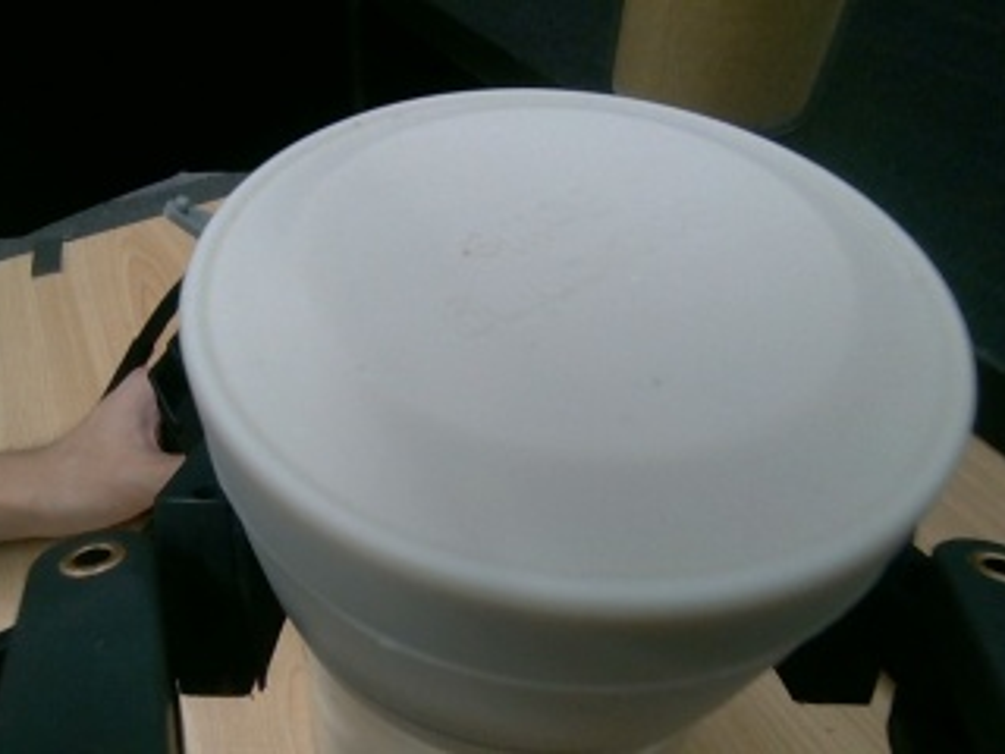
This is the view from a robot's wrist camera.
[request] Width across the white lid, please. In mm, please.
[reply] around 72 mm
[request] Give me the range from the camera to the white lid. In mm, please.
[reply] around 62 mm
